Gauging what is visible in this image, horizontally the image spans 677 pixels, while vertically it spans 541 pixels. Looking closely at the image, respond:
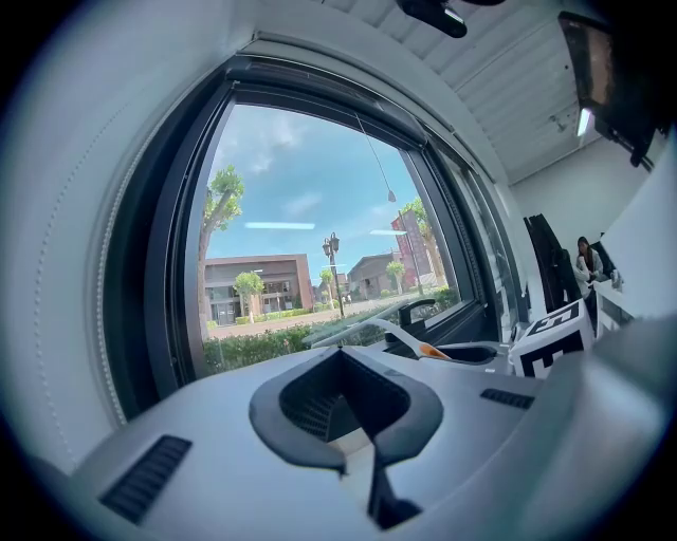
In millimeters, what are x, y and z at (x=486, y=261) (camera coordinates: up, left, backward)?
(30, -569, -488)

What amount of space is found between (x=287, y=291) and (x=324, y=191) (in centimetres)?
26.6

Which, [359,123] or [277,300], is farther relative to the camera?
[359,123]

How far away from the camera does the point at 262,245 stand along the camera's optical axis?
0.29 meters

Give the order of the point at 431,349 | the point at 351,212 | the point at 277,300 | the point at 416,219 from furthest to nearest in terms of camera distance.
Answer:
1. the point at 416,219
2. the point at 351,212
3. the point at 277,300
4. the point at 431,349

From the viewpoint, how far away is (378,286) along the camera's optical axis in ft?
1.27

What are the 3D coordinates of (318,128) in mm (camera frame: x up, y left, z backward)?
(482, 67, -438)

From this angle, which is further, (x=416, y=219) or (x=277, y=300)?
(x=416, y=219)

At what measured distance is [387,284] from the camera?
0.41 meters

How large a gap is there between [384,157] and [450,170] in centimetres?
32.8

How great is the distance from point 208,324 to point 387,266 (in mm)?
414

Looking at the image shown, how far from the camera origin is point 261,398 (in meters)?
0.05

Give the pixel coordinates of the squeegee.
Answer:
(412, 341)

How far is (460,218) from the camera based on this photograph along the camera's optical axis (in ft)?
1.71

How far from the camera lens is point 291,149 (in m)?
0.37

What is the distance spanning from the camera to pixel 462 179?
1.64 metres

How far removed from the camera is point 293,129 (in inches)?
15.48

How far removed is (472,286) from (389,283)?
0.38 meters
